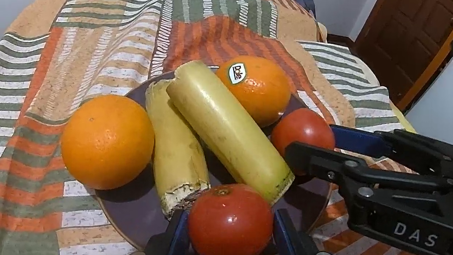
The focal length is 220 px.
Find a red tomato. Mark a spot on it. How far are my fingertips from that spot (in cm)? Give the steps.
Where the fingertips would meet: at (233, 216), depth ~ 13.1 cm
Red tomato: at (231, 219), depth ~ 10.1 cm
Ahead = object depth - fingertip depth = 10.1 - 13.1 = -3.0 cm
Right of the fingertips ~ -0.1 cm
Down from the fingertips ~ -0.6 cm
Total distance = sqrt(ahead**2 + right**2 + down**2) = sqrt((-3.0)**2 + (-0.1)**2 + (-0.6)**2) = 3.1 cm
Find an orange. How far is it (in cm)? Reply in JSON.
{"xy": [108, 139], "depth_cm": 11.0}
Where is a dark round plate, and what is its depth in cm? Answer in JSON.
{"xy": [132, 206], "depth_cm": 13.6}
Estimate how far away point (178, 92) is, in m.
0.14
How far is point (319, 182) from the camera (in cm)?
16.3
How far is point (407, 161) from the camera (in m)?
0.13
